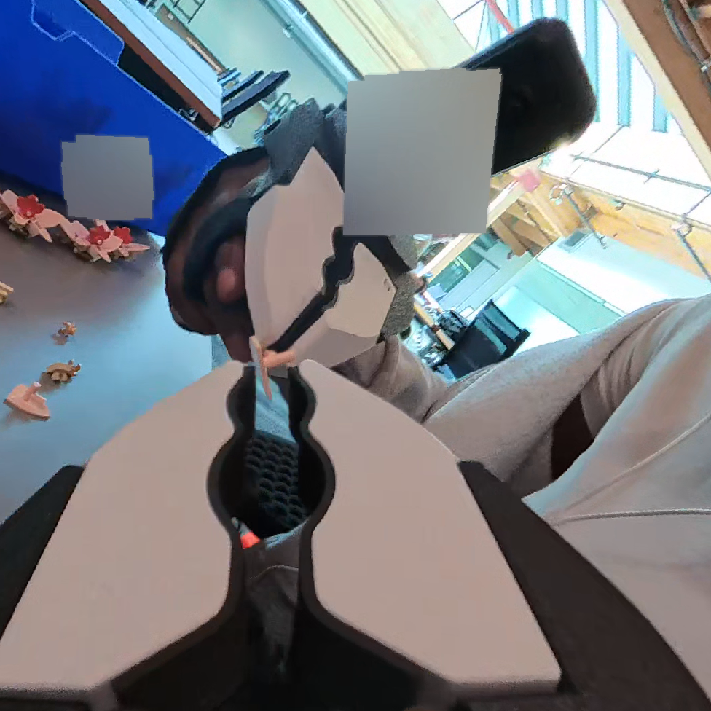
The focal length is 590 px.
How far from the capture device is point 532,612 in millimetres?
72

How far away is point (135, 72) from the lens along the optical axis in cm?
169.5

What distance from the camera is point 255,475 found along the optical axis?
0.408 meters

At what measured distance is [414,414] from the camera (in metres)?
0.401

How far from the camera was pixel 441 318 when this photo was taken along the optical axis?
12.671 ft

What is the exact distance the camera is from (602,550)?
0.260 meters

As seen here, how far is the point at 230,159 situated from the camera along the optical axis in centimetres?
23.2

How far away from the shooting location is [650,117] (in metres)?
5.634

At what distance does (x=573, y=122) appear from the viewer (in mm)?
237
